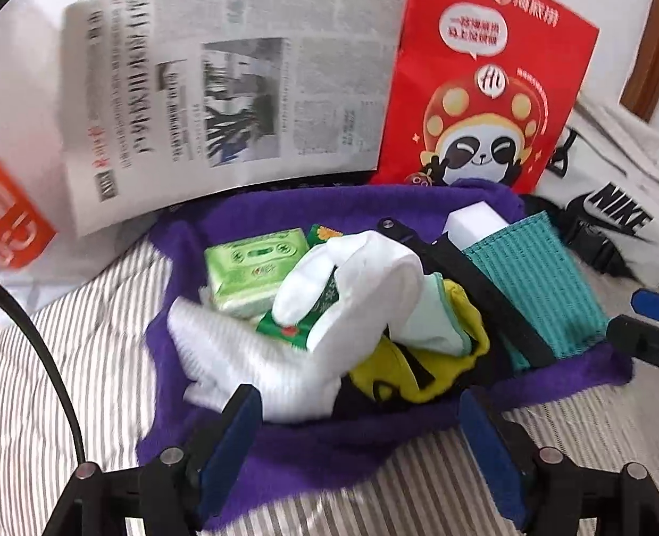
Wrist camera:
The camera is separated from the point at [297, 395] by 164 mm.
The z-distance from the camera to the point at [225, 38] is 190 mm.
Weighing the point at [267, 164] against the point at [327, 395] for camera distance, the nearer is the point at [327, 395].
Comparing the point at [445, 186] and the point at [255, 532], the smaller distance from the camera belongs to the point at [255, 532].
